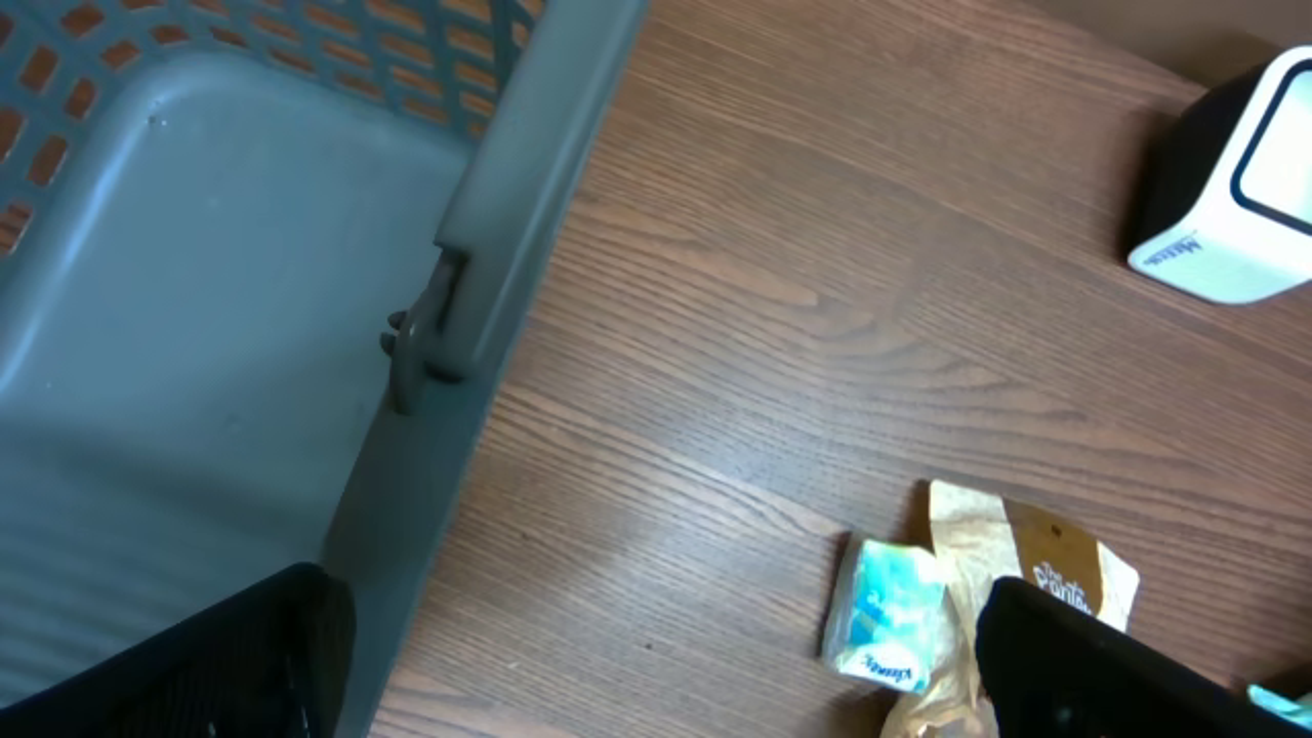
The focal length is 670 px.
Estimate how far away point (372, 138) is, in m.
0.356
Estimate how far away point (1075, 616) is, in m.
0.079
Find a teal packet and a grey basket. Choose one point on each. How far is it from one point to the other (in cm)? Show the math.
Teal packet: pixel (886, 605), depth ≈ 35.2 cm
Grey basket: pixel (253, 142), depth ≈ 34.8 cm
Difference across the image ≈ 41.5 cm
Depth difference = 35.2 − 34.8 = 0.4 cm
Total distance = √(difference across the image² + depth difference²) = √(41.5² + 0.4²) = 41.5 cm
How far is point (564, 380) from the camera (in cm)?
38.1
